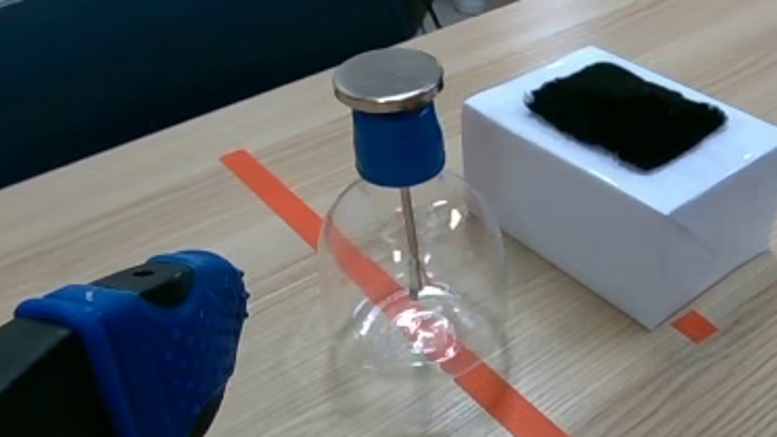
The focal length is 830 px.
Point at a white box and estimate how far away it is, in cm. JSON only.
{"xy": [646, 241], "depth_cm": 41.8}
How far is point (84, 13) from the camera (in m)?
0.616
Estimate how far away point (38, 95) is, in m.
0.595
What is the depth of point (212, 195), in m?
0.547
